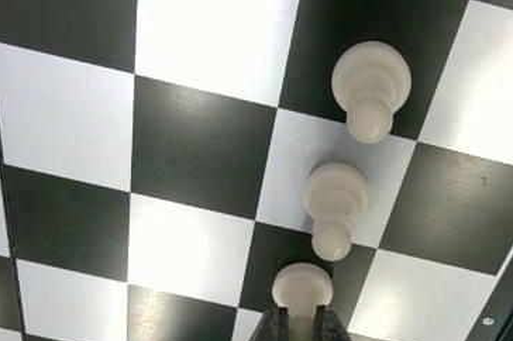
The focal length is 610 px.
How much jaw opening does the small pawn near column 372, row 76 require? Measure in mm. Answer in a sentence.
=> The small pawn near column 372, row 76 measures 15 millimeters across.
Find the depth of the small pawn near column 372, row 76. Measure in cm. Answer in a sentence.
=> The distance from the camera to the small pawn near column 372, row 76 is 11.8 centimeters.
